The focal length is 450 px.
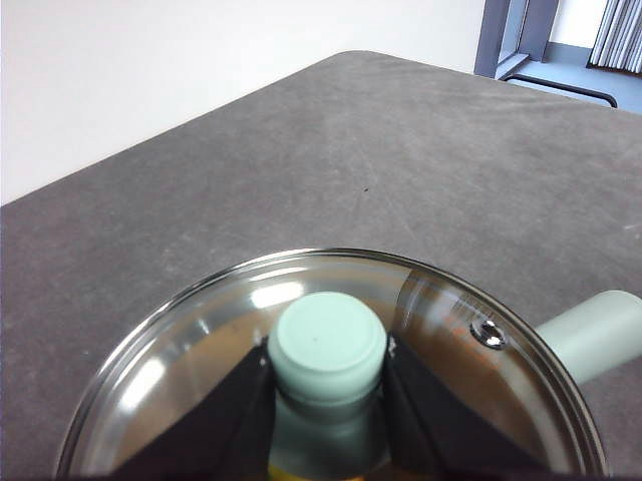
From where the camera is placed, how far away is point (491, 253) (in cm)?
41.9

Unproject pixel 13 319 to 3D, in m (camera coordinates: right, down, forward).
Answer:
(-0.251, 0.062, 0.364)

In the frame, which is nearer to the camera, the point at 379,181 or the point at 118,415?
the point at 118,415

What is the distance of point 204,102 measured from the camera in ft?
2.121

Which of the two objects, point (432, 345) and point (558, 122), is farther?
point (558, 122)

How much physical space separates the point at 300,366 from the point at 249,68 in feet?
2.171

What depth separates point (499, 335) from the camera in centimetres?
17.1

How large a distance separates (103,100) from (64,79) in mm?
49

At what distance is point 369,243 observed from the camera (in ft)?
1.418

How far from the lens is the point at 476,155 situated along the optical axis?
1.814 ft

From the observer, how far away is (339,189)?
0.502 m

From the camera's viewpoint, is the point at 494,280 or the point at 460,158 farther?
the point at 460,158

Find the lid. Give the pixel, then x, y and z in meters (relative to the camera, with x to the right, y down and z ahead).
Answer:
(442,330), at (0.045, 0.035, 0.179)

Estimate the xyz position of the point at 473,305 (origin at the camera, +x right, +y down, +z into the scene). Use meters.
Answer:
(0.057, 0.025, 0.179)

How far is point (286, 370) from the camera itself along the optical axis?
4.11 inches

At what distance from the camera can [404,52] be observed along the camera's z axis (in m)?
1.013

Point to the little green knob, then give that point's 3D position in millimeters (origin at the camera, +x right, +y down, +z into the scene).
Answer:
(327, 348), at (0, 25, 107)

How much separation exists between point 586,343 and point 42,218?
0.488 meters

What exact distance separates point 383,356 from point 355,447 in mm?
26
